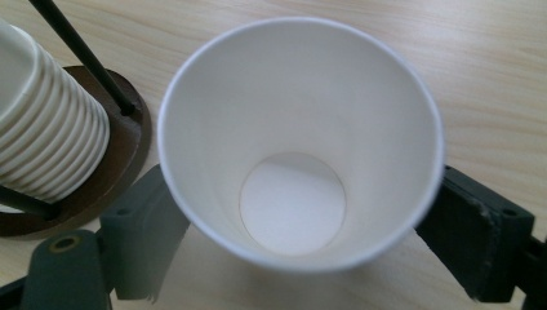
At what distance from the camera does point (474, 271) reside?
0.069 m

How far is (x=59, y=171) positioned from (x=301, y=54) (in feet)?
0.386

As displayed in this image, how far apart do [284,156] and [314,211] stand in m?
0.033

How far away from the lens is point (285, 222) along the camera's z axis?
0.455ft

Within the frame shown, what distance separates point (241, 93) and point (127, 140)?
3.24 inches

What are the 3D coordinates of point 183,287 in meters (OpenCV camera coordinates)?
(-0.041, 0.061, 0.129)

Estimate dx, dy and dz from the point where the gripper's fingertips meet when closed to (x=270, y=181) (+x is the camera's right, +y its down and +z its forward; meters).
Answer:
(-0.010, 0.008, 0.036)

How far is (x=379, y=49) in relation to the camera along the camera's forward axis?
8.5cm

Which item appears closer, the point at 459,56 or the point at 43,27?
the point at 459,56

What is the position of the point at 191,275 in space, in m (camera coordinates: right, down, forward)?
(-0.038, 0.057, 0.131)

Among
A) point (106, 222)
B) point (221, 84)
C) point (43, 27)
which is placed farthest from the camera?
point (43, 27)

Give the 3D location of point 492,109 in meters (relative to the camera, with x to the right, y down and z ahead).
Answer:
(0.127, -0.026, 0.161)

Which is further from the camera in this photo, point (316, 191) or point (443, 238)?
point (316, 191)

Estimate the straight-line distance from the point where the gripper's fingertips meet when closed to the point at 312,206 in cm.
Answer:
3.7

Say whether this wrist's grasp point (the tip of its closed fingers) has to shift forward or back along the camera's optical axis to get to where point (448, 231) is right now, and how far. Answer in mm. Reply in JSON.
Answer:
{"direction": "back", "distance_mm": 36}

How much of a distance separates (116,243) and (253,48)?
0.069m

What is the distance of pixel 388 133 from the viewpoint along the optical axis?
81 millimetres

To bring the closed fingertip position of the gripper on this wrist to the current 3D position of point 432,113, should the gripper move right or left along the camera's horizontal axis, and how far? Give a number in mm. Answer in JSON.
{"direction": "right", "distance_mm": 36}

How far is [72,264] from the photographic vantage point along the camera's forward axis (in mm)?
54

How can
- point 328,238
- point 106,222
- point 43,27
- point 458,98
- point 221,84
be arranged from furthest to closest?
1. point 43,27
2. point 458,98
3. point 328,238
4. point 221,84
5. point 106,222

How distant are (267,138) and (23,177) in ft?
0.337

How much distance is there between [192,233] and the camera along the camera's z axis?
13.9 cm

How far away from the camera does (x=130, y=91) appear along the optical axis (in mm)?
163

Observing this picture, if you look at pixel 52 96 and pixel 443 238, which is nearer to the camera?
pixel 443 238

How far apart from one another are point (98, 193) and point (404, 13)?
22.4cm

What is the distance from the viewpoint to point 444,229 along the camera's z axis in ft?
0.255

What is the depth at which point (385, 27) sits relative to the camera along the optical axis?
192 millimetres
